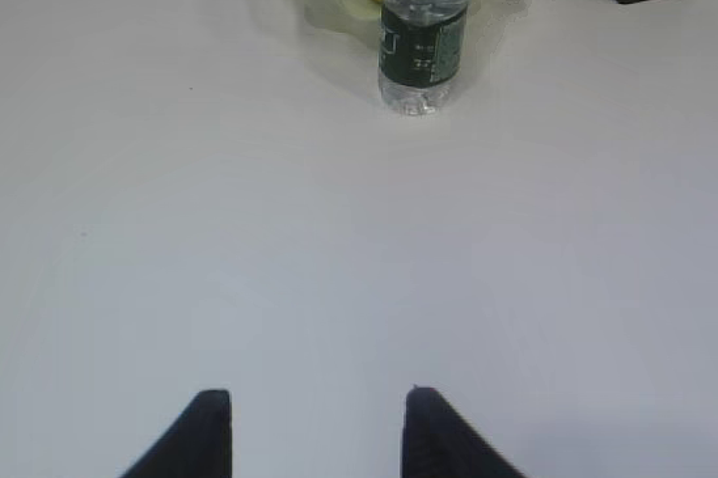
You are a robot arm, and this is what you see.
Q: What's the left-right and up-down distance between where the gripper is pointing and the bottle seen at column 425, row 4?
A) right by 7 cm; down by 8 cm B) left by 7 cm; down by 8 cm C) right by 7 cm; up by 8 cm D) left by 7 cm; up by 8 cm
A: C
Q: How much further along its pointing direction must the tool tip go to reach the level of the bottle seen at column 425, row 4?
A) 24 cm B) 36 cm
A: B
